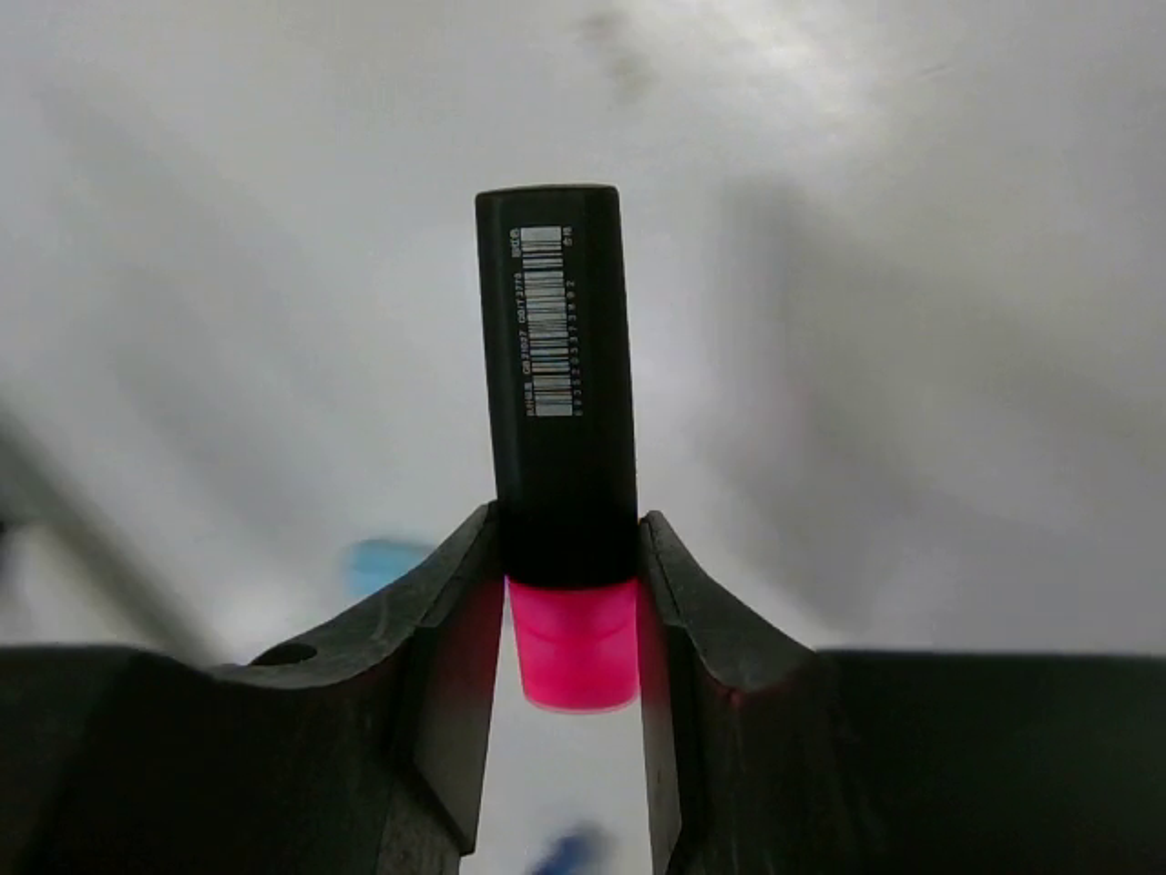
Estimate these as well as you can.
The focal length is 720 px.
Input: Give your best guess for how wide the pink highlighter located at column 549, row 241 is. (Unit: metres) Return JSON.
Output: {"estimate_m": 0.024}
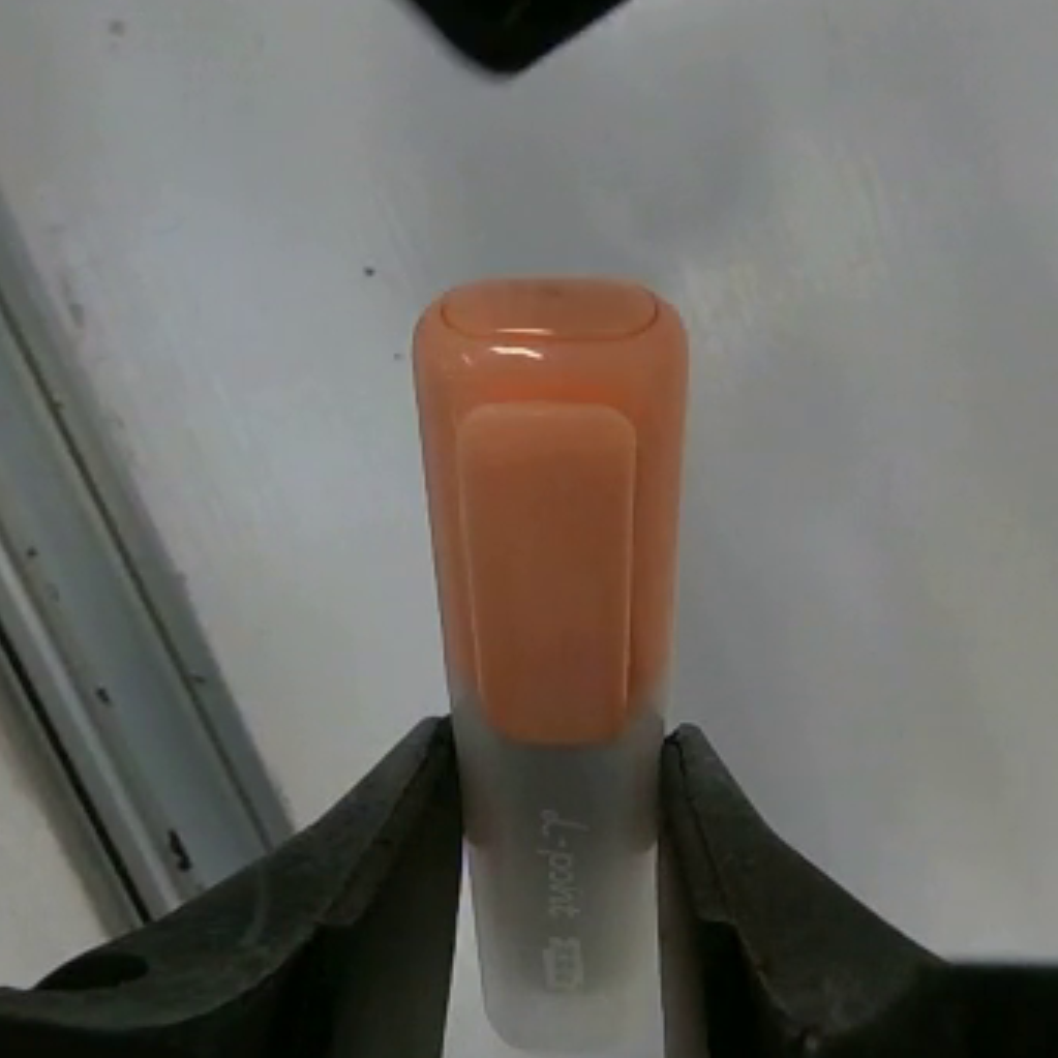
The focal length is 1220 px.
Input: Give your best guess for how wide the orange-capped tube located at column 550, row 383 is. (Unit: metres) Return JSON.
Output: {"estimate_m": 0.022}
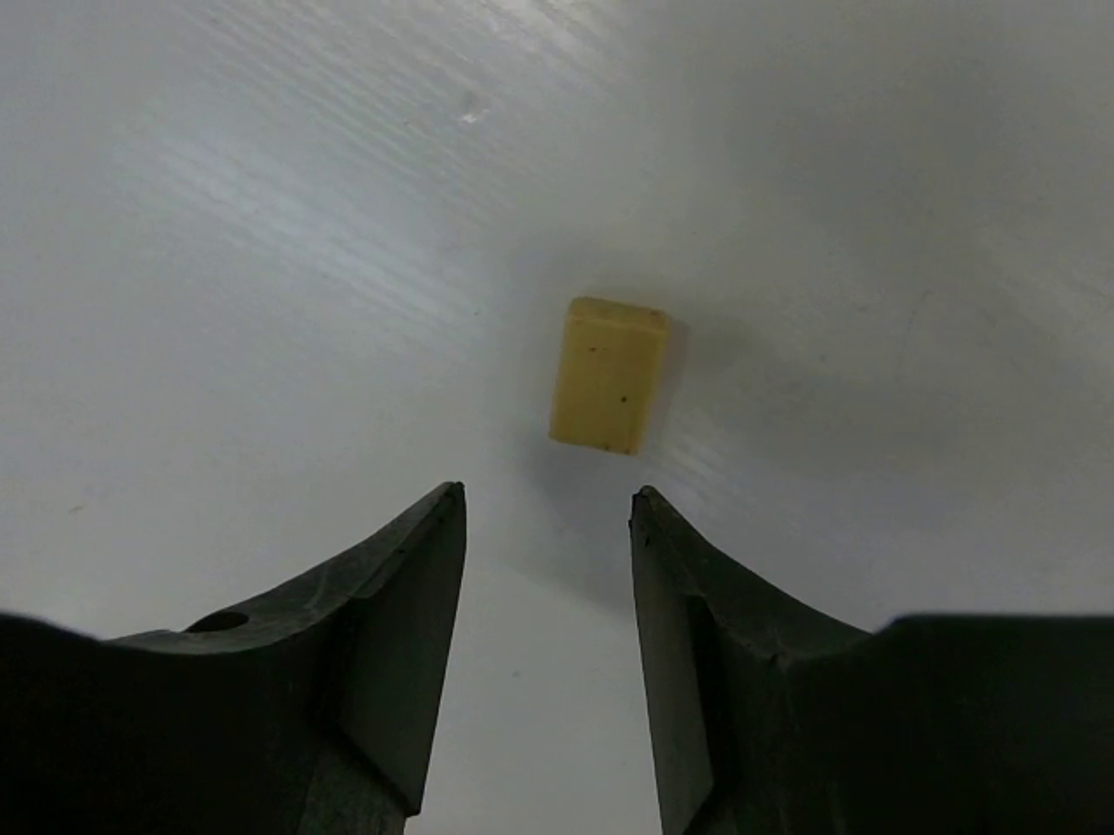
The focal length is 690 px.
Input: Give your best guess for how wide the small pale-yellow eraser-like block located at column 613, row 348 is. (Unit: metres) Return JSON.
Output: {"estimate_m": 0.022}
